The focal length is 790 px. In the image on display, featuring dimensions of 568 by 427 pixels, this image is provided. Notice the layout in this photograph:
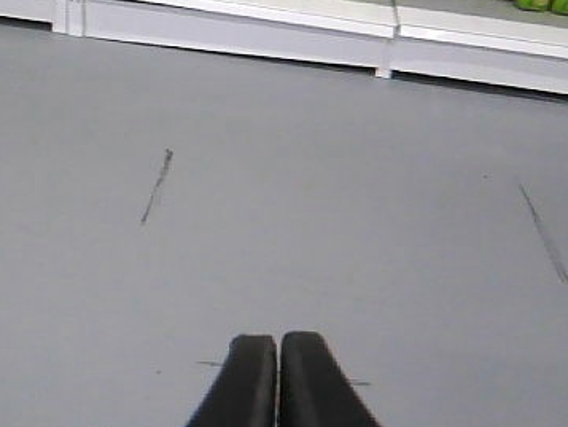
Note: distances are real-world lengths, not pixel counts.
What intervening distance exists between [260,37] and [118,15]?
40.5 cm

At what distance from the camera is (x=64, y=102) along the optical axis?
1.945 meters

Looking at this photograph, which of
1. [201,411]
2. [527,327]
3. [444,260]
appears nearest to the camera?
[201,411]

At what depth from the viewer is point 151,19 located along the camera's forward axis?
7.288ft

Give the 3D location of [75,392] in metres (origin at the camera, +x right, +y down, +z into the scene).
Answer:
(-0.328, 0.281, 1.242)

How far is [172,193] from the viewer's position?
1704mm

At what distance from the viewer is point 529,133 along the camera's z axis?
2.148 meters

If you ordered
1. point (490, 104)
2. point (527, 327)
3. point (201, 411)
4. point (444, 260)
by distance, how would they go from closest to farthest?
point (201, 411), point (527, 327), point (444, 260), point (490, 104)

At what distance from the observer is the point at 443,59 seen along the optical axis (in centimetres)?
226.7

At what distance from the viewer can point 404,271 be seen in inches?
62.88

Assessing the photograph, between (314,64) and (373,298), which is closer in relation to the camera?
(373,298)

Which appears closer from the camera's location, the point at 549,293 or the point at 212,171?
the point at 549,293

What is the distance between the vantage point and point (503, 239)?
1.736 meters

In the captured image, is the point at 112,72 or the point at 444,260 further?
the point at 112,72

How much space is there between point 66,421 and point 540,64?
1.684 m

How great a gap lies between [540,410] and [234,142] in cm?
93.1

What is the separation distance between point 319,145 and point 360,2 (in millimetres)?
602

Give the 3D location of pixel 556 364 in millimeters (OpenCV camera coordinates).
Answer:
(492, 273, 1444)

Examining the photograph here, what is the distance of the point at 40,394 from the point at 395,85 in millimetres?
1412

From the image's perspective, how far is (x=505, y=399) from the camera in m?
1.359

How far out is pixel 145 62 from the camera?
2171 millimetres

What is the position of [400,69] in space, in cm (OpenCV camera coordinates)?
(33.7, -42.0, 228.7)

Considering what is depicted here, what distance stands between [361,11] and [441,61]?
270 mm
